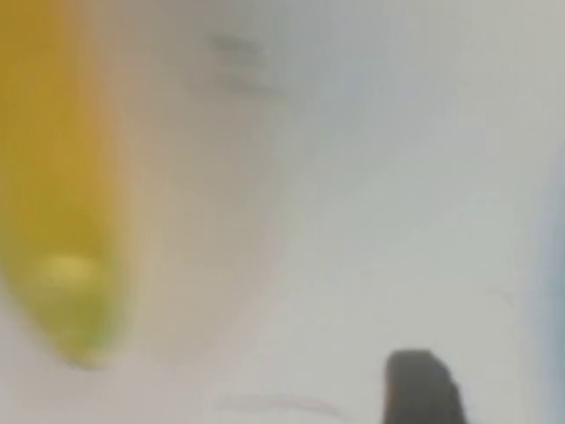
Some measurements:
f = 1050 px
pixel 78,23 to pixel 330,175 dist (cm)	6.8
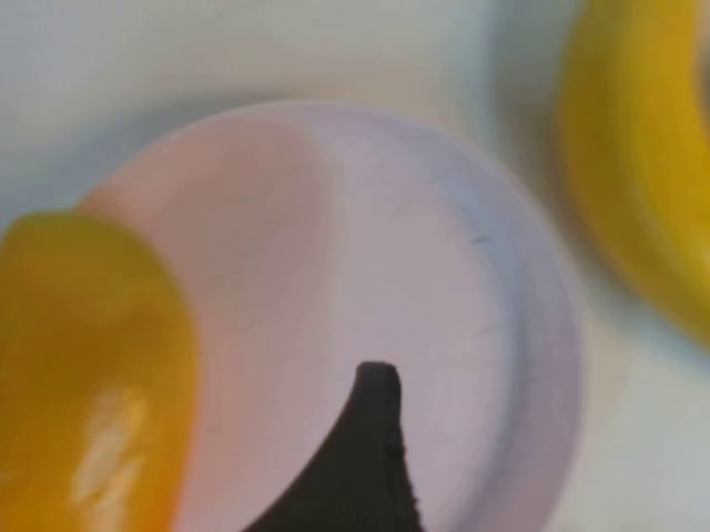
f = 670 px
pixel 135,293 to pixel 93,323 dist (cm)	1.3
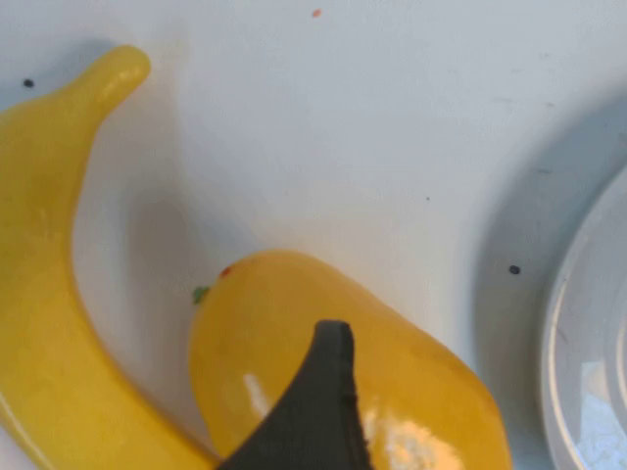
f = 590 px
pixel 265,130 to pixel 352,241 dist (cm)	5.4
